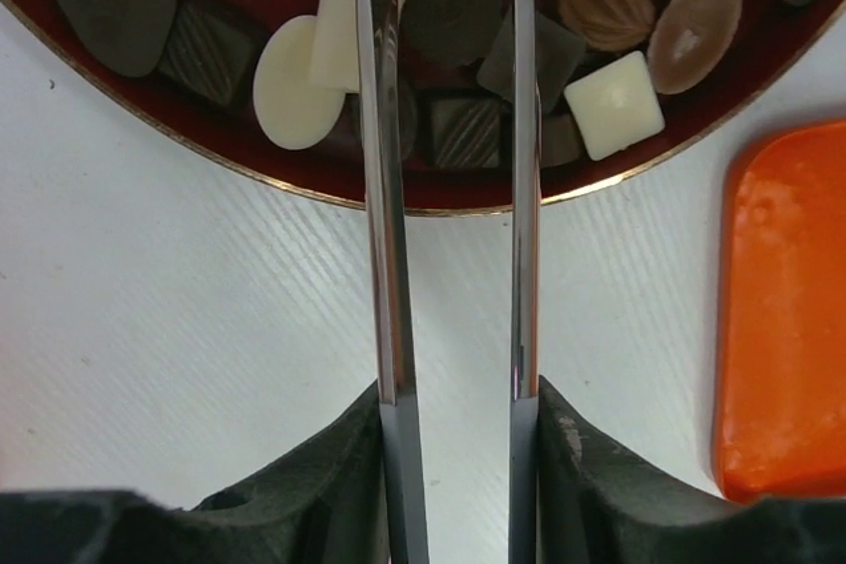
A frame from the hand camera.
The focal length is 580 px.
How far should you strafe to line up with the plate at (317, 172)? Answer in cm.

left 4.7 centimeters

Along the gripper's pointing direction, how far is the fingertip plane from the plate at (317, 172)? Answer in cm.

around 7.3 centimeters

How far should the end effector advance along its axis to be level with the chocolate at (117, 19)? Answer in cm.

around 8.6 centimeters

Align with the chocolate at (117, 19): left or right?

left

